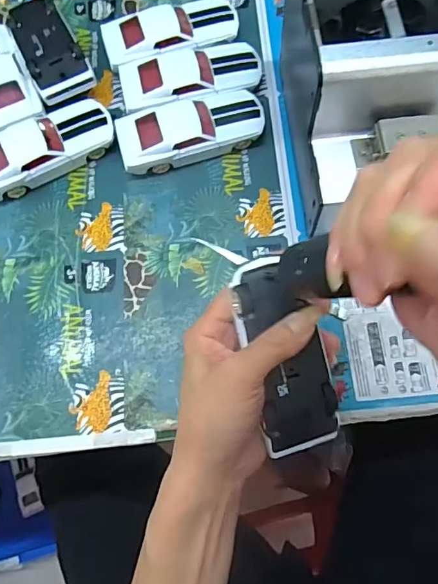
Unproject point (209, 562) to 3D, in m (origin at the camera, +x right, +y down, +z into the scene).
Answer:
(-0.005, 0.166, 0.316)

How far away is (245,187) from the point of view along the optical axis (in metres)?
0.414

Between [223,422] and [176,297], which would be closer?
[223,422]

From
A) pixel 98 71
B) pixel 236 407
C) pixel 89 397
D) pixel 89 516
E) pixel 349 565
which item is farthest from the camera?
pixel 89 516

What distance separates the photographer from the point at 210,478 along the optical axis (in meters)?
0.298

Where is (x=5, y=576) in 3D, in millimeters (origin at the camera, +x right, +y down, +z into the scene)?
(-416, 549, 1009)

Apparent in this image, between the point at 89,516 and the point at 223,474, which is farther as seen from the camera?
the point at 89,516

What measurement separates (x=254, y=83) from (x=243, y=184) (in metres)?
0.097

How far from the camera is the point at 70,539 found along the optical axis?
590 millimetres

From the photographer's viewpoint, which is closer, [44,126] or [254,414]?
[254,414]

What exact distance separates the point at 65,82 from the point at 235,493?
361 mm

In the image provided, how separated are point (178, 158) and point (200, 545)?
0.289 metres

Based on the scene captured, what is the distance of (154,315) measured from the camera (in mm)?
392

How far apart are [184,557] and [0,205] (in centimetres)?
31.7

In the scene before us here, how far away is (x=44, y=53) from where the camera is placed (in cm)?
41.8

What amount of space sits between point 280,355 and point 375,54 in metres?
0.196

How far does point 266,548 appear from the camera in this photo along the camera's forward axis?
1.979 feet

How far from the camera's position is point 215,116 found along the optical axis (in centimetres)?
40.6

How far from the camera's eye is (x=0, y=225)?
1.374 ft

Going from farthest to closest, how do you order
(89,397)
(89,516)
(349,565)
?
(89,516) → (349,565) → (89,397)

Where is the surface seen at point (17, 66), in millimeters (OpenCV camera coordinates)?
(-188, -210, 424)

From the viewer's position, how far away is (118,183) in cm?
42.2

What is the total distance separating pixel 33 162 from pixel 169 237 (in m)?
0.133
